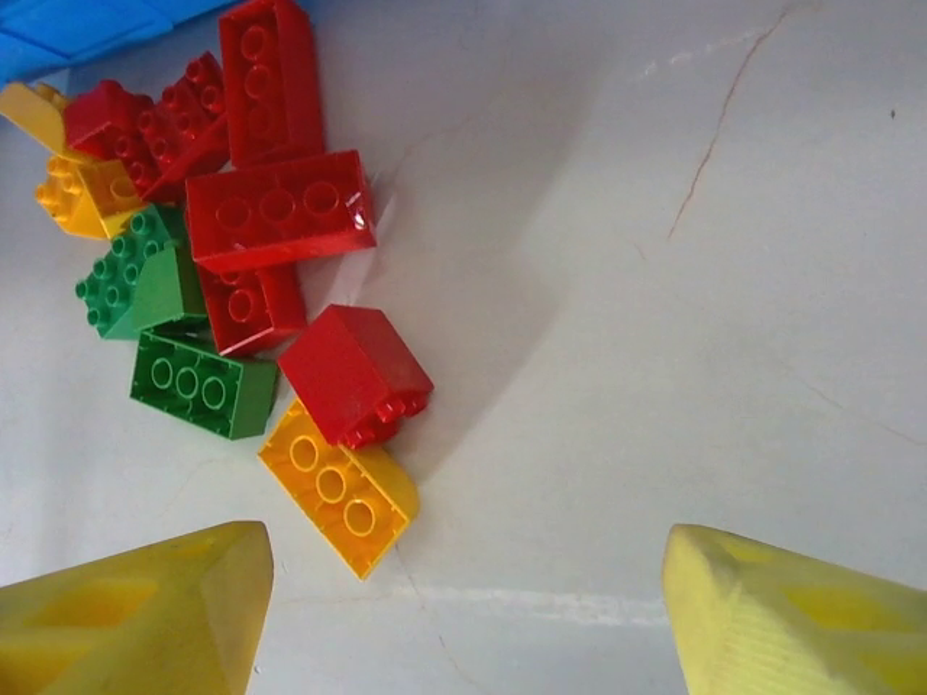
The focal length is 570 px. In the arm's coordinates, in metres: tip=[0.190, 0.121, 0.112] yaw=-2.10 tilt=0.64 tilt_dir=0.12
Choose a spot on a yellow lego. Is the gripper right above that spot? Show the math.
Yellow lego: at (341, 490)
Spot straight below the gripper: (595, 458)
Error right in the image ≈ -0.090 m
Error up in the image ≈ -0.016 m
Image right, in the arm's axes = (cos(yaw), sin(yaw)) = (cos(-2.10), sin(-2.10)) = (-0.505, -0.863)
Image up, in the arm's axes = (-sin(yaw), cos(yaw)) = (0.863, -0.505)
Move = error right × image right + error up × image up = -0.090 × (-0.505, -0.863) + (-0.016) × (0.863, -0.505) = (0.032, 0.086) m
Goal = tip + move = (0.190, 0.121) + (0.032, 0.086) = (0.222, 0.207) m
Length of the move = √(0.032² + 0.086²) = 0.092 m
Lined up (within 0.02 m)? 0.092 ≥ 0.02, so no
